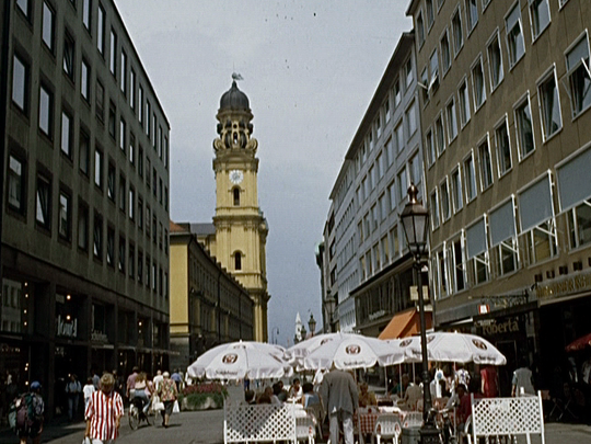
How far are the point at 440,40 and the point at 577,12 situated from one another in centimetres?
1464

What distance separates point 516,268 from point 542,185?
3906 mm

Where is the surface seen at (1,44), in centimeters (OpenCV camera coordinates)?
(-878, -530, 2142)

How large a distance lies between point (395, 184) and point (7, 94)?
87.2ft

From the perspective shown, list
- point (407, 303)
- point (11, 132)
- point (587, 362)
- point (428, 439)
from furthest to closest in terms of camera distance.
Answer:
point (407, 303)
point (11, 132)
point (587, 362)
point (428, 439)

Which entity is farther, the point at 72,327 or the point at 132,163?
the point at 132,163

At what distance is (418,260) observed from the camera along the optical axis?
12988 millimetres

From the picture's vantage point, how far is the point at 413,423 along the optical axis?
14.7 meters

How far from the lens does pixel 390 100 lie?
4544 centimetres

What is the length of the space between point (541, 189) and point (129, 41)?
29.8 metres

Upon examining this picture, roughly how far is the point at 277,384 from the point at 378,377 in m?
37.7

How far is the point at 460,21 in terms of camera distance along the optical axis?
29.8m

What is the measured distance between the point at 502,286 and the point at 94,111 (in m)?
20.2

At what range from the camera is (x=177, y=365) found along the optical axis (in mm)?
63202

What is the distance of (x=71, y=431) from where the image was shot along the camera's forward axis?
22.5m

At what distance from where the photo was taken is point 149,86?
163 feet

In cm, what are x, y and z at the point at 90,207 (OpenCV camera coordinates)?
(-927, -64, 3238)

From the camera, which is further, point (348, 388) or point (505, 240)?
point (505, 240)

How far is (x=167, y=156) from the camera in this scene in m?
57.7

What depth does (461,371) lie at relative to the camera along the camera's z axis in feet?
83.5

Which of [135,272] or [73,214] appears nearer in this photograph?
[73,214]

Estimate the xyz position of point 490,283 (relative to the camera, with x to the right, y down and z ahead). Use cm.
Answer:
(739, 232, 2718)

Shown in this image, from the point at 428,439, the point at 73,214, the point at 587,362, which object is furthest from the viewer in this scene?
the point at 73,214
